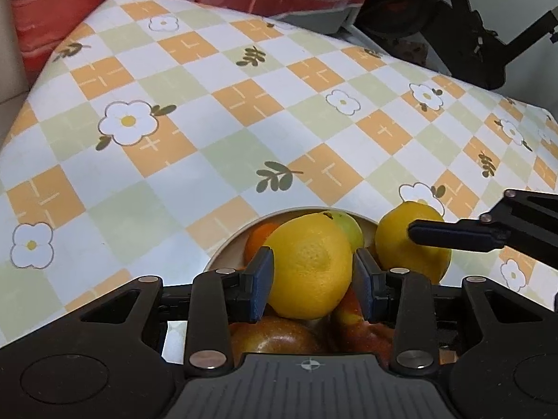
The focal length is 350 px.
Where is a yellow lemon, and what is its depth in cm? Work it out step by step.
Position in the image: (311, 248)
Endpoints: (305, 215), (313, 319)
Size in the image = sqrt((313 - 305)^2 + (319 - 215)^2) = 104 px
Real size: about 5.5 cm
Depth = focal length * real size / size in the image = 350 * 5.5 / 104 = 18.5 cm
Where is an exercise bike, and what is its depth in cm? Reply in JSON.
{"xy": [405, 4], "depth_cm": 128.1}
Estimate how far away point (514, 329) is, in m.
0.062
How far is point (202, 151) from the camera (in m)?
0.293
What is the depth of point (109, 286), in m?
0.200
